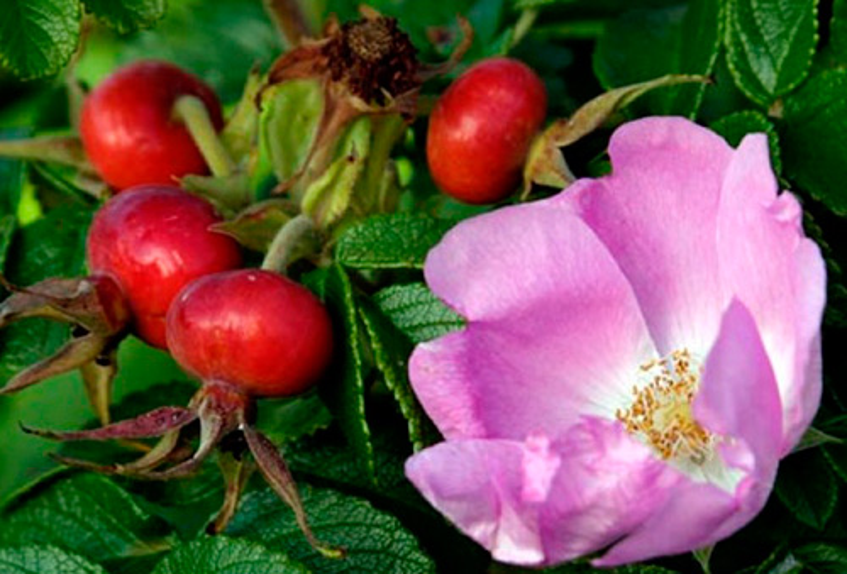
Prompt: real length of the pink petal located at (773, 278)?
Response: 4.0cm

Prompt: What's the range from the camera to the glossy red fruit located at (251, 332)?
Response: 36.8cm

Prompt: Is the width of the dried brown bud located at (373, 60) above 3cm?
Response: no

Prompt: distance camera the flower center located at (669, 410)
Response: 36.8cm

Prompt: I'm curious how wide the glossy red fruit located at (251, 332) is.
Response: 2.5cm

